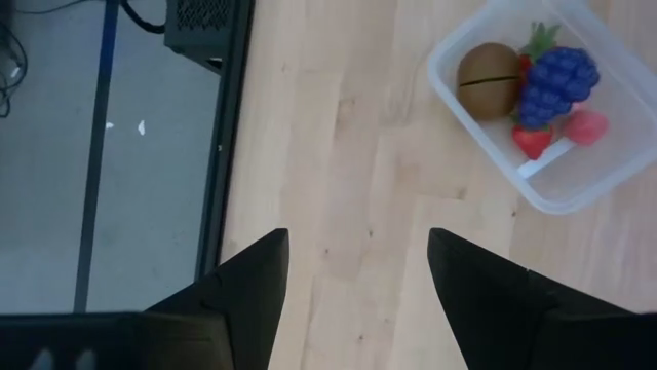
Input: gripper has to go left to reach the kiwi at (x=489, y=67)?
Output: no
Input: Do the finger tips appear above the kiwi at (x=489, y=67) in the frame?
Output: no
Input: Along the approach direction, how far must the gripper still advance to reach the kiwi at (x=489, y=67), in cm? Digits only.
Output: 19.6
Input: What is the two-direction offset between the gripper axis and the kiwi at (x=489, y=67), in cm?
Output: right 12.0, up 5.6
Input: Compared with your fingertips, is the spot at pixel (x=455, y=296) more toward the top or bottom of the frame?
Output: bottom
